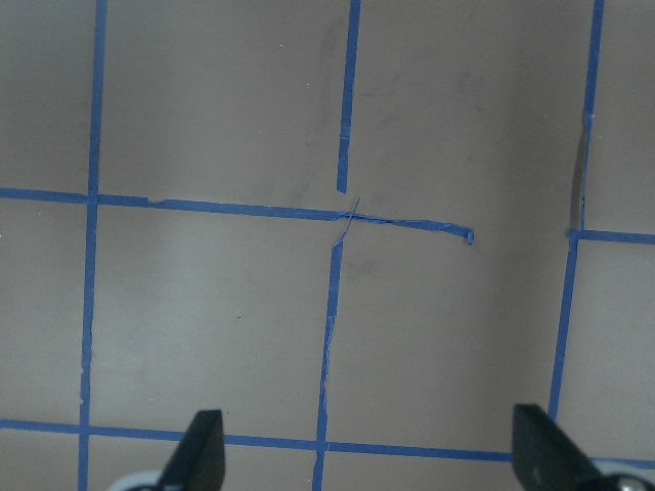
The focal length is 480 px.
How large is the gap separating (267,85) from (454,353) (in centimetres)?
32.7

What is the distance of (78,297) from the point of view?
1.565 feet

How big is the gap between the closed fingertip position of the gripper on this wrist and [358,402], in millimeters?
346

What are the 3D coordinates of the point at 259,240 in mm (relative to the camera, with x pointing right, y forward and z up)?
(-69, 474, 6)

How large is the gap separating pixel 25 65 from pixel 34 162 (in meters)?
0.092

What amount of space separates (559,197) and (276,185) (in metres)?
0.281

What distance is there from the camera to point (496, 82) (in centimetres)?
46.2

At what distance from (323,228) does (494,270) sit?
177 millimetres

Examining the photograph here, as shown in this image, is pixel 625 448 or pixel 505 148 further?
pixel 625 448

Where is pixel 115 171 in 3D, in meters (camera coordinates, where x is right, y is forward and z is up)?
(-0.210, 0.466, 0.075)

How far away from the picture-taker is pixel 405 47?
45.8 cm

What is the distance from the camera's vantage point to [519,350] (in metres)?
0.487

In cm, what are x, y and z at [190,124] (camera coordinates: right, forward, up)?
(-13.4, 46.3, 12.0)

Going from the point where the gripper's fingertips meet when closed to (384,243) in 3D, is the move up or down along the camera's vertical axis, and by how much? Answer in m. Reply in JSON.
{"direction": "up", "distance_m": 0.061}

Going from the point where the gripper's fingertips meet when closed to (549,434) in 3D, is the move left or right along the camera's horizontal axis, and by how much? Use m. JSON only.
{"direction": "right", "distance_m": 0.046}

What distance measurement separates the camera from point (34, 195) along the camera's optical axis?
0.467 meters

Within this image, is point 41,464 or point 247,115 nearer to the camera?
point 247,115

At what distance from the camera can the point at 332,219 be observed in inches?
18.62

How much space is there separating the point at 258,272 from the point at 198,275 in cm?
6.1

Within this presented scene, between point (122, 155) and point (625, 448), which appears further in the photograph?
point (625, 448)

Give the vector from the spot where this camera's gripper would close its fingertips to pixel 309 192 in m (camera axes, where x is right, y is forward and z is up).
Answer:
(-0.031, 0.310, 0.112)

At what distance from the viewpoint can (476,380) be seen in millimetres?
490

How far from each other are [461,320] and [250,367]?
22.0cm

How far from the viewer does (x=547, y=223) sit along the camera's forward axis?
0.476 metres

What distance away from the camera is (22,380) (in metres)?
0.484
